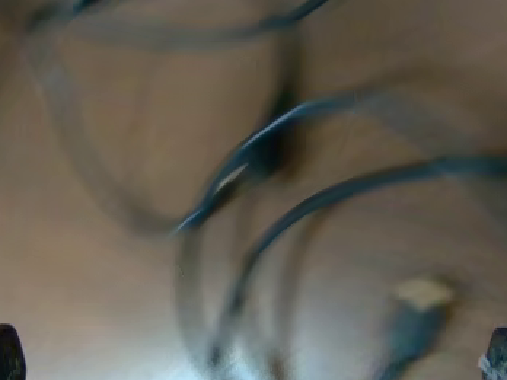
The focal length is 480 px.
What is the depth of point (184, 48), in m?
0.31
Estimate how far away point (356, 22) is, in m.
0.22
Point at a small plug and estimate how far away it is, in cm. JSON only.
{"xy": [426, 296], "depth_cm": 17.4}
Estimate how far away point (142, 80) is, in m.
0.34
